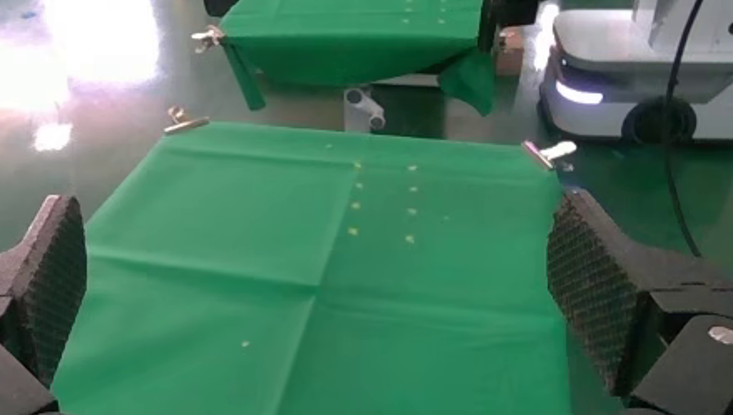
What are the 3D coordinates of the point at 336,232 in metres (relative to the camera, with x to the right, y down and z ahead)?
(-0.041, 0.031, 0.929)

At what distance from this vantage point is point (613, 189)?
1.96 m

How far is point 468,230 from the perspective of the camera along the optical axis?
95.4cm

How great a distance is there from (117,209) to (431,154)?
464 mm

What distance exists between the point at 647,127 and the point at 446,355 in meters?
1.59

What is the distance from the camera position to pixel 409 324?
2.640 feet

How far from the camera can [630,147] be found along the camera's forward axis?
2.14 meters

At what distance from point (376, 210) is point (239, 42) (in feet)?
2.09

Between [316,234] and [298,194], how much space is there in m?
0.09

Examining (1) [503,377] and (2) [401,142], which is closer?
(1) [503,377]

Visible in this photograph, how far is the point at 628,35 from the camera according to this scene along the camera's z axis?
2.18m

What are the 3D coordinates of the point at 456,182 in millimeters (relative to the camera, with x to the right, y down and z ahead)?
(122, -36, 1045)

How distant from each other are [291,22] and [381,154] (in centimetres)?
51.0

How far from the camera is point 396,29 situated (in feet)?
4.76

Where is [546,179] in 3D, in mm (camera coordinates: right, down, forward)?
(250, -41, 1069)

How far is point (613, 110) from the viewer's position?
2.14 metres

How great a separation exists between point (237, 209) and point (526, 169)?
0.42m

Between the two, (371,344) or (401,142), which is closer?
(371,344)

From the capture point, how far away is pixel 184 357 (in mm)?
730

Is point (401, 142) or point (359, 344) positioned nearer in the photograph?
point (359, 344)

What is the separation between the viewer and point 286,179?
3.327ft
